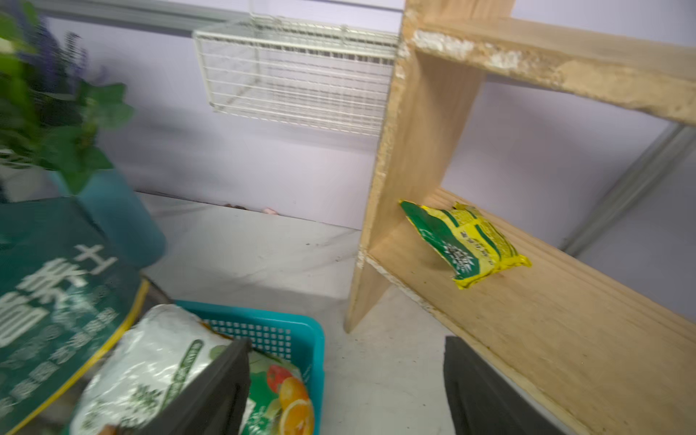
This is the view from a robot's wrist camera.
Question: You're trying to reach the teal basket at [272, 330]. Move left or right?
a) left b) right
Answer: a)

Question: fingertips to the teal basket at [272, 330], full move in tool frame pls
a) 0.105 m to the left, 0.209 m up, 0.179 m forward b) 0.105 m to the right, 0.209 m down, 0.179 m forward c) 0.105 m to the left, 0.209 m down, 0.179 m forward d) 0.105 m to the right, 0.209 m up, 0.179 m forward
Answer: c)

